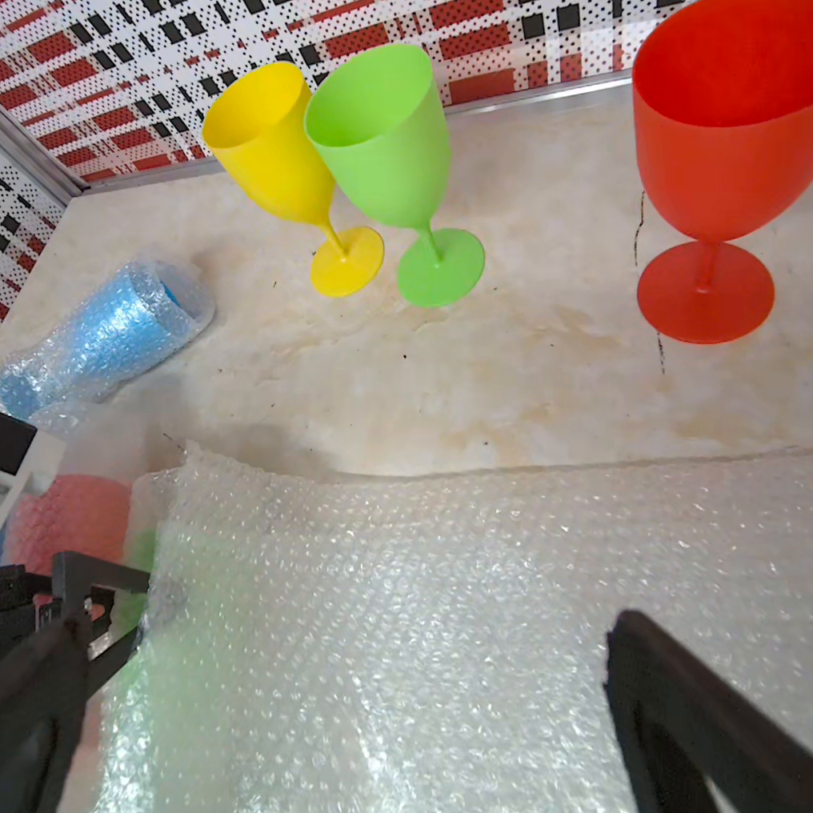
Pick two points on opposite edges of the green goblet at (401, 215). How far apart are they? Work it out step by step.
Physical span ≈ 18.5 cm
Edges: (357, 56), (427, 307)
Span in pixels = √((427 - 357)² + (307 - 56)²) = 261 px
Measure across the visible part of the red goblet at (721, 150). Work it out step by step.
Physical span ≈ 8.0 cm
Edges: (634, 116), (808, 184)
Span in pixels = √((808 - 634)² + (184 - 116)²) = 187 px
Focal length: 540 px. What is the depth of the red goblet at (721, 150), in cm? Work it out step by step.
Depth = focal length × physical span / span in pixels = 540 × 8.0 / 187 = 23.1 cm
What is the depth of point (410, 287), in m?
0.459
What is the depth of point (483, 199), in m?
0.473
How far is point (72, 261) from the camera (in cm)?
72.7
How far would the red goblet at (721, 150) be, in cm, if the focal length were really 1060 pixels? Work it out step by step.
Depth = focal length × physical span / span in pixels = 1060 × 8.0 / 187 = 45.3 cm
